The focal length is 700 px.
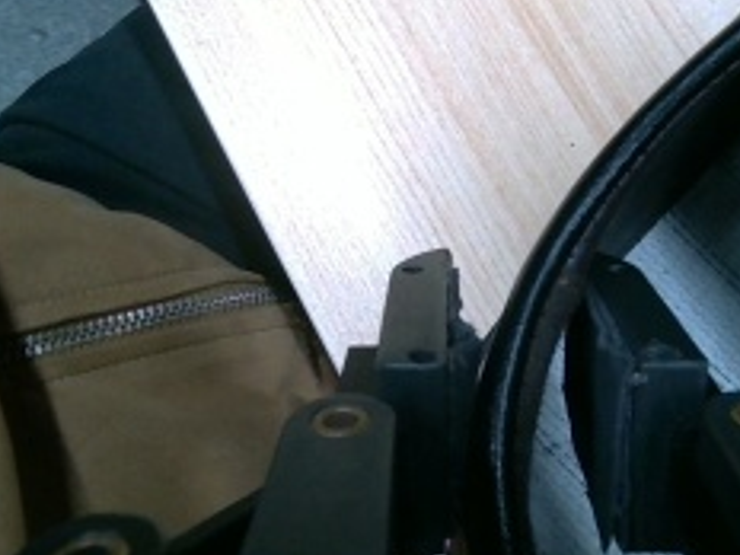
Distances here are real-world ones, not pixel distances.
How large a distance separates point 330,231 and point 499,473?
112 mm

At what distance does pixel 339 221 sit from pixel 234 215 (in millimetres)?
84

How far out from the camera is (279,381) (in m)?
0.231

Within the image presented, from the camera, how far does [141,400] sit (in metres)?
0.210

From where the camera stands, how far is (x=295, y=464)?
6.5 cm

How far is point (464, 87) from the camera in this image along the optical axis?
17.0cm

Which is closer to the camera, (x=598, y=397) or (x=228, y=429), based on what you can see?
(x=598, y=397)

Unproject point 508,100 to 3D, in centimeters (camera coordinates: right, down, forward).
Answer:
(3.4, -4.3, 16.6)

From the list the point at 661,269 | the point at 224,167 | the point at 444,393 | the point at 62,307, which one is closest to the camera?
the point at 444,393

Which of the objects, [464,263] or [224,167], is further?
[224,167]

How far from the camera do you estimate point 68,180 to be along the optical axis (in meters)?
0.273

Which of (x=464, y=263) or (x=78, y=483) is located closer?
(x=464, y=263)

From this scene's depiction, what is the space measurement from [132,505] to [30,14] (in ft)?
3.214

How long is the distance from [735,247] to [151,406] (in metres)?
0.163

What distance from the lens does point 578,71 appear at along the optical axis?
16.1 cm

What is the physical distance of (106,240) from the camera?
22.0 cm

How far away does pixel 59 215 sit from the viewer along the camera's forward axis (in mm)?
217

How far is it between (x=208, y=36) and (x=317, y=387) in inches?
4.51

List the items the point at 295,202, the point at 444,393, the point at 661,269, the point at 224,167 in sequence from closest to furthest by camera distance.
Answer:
the point at 444,393 → the point at 661,269 → the point at 295,202 → the point at 224,167

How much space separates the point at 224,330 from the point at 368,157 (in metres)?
0.082

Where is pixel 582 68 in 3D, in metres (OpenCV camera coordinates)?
(0.051, -0.050, 0.161)

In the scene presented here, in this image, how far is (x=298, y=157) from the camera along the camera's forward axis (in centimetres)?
18.3

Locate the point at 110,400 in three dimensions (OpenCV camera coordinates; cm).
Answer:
(-7.2, 3.4, 20.7)
